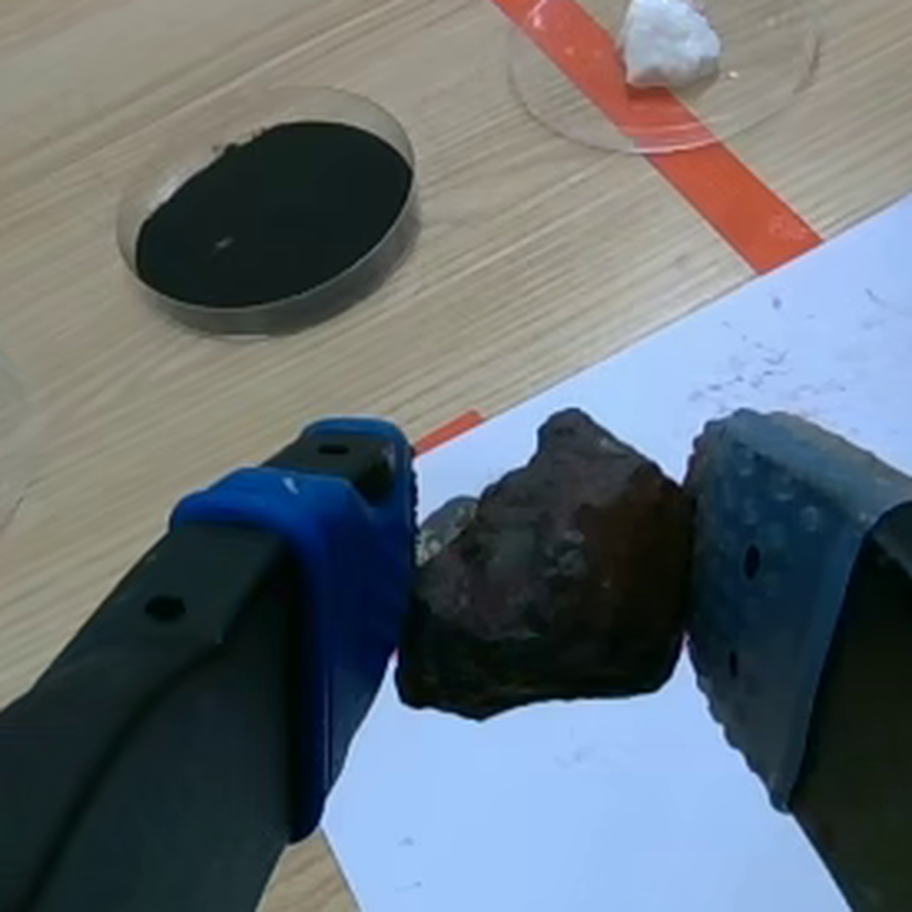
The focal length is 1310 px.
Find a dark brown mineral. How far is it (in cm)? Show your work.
Location: (552, 565)
Edge pixels: (422, 543), (688, 598)
Span in the image = √((688 − 422)² + (598 − 543)²) = 272 px
Actual span ≈ 3.0 cm
Depth = focal length × actual span / span in the image = 1310 × 3.0 / 272 = 14.4 cm
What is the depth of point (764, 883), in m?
0.254
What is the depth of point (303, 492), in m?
0.119
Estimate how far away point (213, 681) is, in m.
0.098
